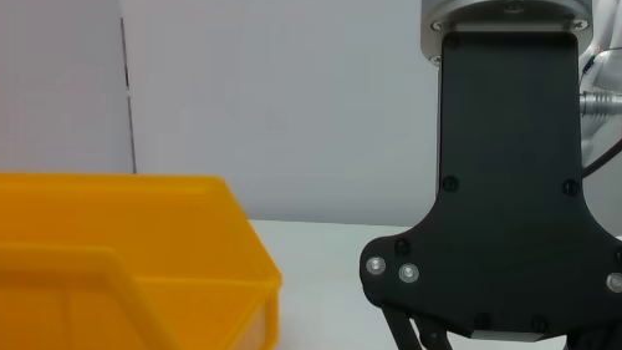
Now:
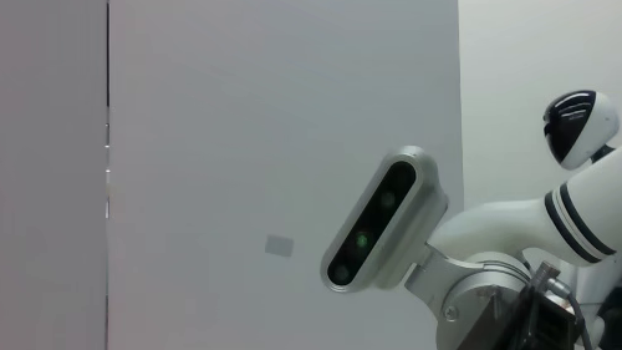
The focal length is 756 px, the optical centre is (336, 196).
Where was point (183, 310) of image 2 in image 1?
[203, 34]
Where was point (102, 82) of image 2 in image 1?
out of view
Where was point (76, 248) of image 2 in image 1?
out of view
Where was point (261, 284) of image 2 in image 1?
[285, 6]
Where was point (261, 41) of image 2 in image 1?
out of view
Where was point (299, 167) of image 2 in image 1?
out of view
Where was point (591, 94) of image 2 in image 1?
out of view
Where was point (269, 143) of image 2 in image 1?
out of view
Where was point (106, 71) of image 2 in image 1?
out of view
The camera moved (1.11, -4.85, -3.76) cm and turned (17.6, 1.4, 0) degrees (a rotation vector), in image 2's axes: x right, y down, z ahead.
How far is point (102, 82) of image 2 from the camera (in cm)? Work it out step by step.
Match in image 1: out of view, so can't triangulate
Depth by eye ~ 86.2 cm
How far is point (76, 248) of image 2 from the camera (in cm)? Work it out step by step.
Match in image 1: out of view, so can't triangulate
Depth by eye ~ 81.8 cm
